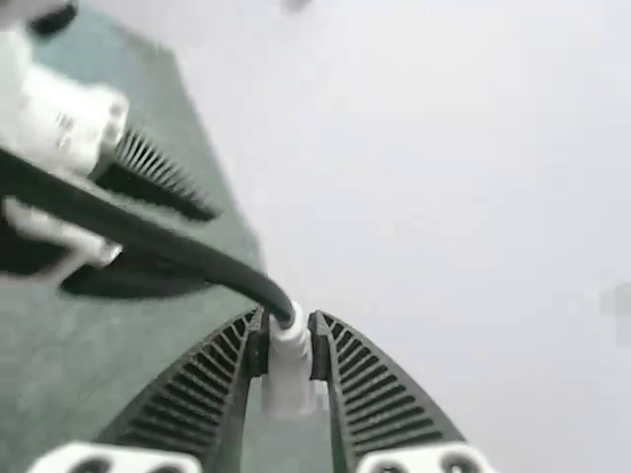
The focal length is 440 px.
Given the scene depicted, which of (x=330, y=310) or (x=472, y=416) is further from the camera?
(x=330, y=310)

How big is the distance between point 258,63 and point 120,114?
1.594 ft

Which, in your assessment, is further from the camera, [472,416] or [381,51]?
[381,51]

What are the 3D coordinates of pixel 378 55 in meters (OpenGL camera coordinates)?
(0.065, 0.223, -0.548)

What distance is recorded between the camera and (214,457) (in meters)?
0.07

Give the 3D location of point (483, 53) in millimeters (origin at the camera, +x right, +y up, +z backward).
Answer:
(174, 202, -490)

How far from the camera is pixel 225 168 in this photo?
657 millimetres

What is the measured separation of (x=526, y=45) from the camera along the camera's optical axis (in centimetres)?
47.1

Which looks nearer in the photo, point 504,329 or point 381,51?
point 504,329

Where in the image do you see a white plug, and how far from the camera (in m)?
(288, 385), 0.112 m

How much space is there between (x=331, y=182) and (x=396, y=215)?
0.324 ft

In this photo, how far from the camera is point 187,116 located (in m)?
0.66

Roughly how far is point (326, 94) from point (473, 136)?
19.9 centimetres

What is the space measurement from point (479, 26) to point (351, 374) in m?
0.50

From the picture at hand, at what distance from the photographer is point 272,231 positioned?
2.013 feet

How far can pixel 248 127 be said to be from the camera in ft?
2.10

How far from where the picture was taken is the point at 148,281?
0.571 feet

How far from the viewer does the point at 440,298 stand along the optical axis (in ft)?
1.64
